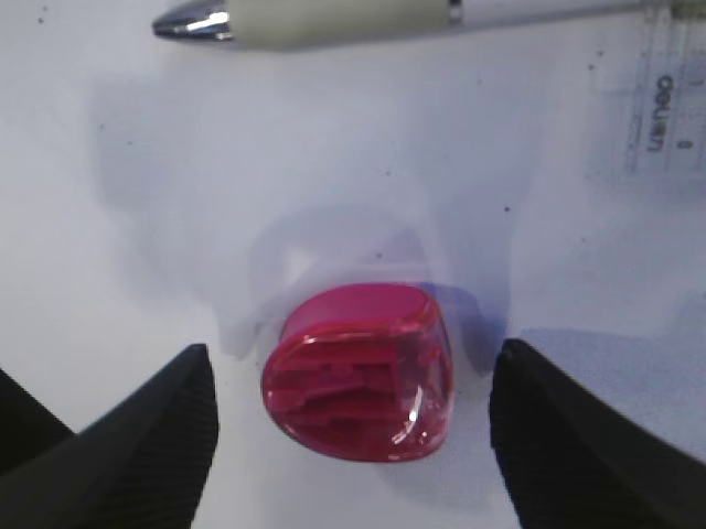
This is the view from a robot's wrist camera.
Measured left/right from the fingertips, the pink pencil sharpener sits 2 millimeters to the right.
In the wrist camera frame, the gripper points at the pen by going up.
The pink pencil sharpener sits 113 millimeters from the camera.
In the left-right direction, the pen is displaced from the claw by 3 millimeters to the left.
The camera's distance to the pen comes out to 95 millimeters.
